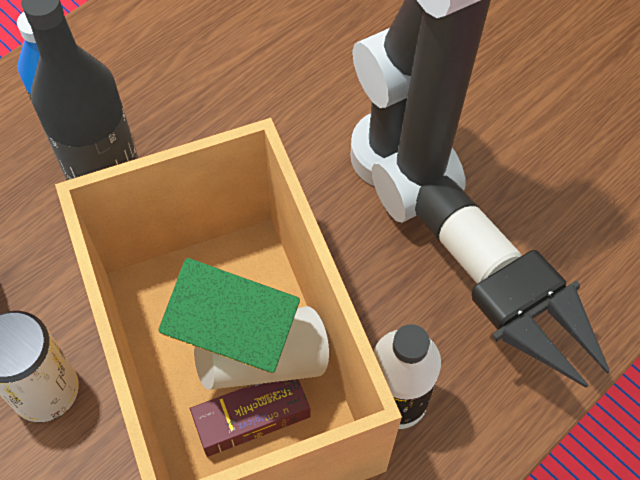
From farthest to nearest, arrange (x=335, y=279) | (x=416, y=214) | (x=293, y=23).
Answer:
(x=293, y=23) → (x=416, y=214) → (x=335, y=279)

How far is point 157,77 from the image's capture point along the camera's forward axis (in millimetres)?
1077

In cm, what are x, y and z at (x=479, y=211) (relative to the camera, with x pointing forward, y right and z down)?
(89.8, 15.4, -2.8)

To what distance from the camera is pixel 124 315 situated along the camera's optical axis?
0.93 metres

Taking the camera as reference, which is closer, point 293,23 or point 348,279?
point 348,279

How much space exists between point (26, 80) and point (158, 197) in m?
0.18

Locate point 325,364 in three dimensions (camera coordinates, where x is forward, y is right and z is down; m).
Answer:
(0.842, 0.005, 0.113)

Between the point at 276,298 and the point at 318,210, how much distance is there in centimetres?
23.0

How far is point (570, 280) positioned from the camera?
37.76 inches

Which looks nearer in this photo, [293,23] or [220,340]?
[220,340]

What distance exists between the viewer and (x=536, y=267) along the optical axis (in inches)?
33.76

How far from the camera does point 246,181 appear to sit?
2.965 ft

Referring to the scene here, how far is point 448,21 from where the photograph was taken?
0.72 meters

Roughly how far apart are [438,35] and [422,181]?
0.21 meters

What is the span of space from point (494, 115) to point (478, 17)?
34.8cm

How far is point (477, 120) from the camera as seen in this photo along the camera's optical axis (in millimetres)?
1052

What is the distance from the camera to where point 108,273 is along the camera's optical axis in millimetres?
955
